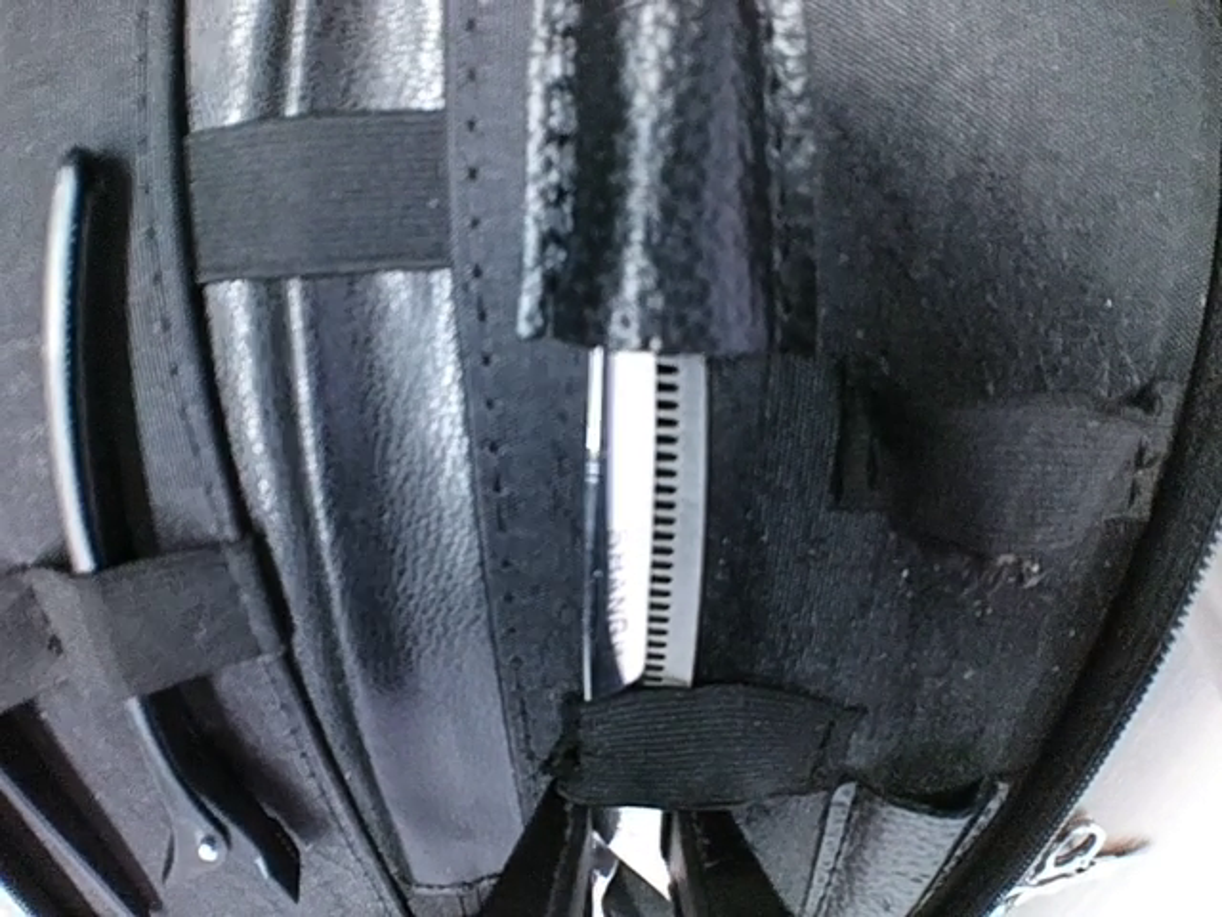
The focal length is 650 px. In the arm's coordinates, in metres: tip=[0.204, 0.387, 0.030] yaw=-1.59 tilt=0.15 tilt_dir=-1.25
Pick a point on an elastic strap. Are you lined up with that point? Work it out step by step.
Elastic strap: pixel (707, 742)
Going straight down, the gripper lands at: (631, 801)
Offset right in the image ≈ 0.010 m
Offset up in the image ≈ 0.016 m
Image right, in the arm's axes = (cos(yaw), sin(yaw)) = (cos(-1.59), sin(-1.59)) = (-0.019, -1.000)
Image up, in the arm's axes = (-sin(yaw), cos(yaw)) = (1.000, -0.019)
Move = offset right × image right + offset up × image up = 0.010 × (-0.019, -1.000) + 0.016 × (1.000, -0.019) = (0.016, -0.010) m
Target = tip + move = (0.204, 0.387) + (0.016, -0.010) = (0.220, 0.377) m
Length of the move = √(0.016² + (-0.010)²) = 0.019 m
Lined up (within 0.02 m)? 0.019 < 0.02, so yes
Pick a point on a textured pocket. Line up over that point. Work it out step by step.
Textured pocket: pixel (659, 172)
Going straight down, the gripper lands at: (631, 801)
Offset right in the image ≈ 0.003 m
Offset up in the image ≈ 0.089 m
Image right, in the arm's axes = (cos(yaw), sin(yaw)) = (cos(-1.59), sin(-1.59)) = (-0.019, -1.000)
Image up, in the arm's axes = (-sin(yaw), cos(yaw)) = (1.000, -0.019)
Move = offset right × image right + offset up × image up = 0.003 × (-0.019, -1.000) + 0.089 × (1.000, -0.019) = (0.089, -0.005) m
Target = tip + move = (0.204, 0.387) + (0.089, -0.005) = (0.293, 0.382) m
Length of the move = √(0.089² + (-0.005)²) = 0.089 m
Lined up to begin with (within 0.02 m)? 0.089 ≥ 0.02, so no
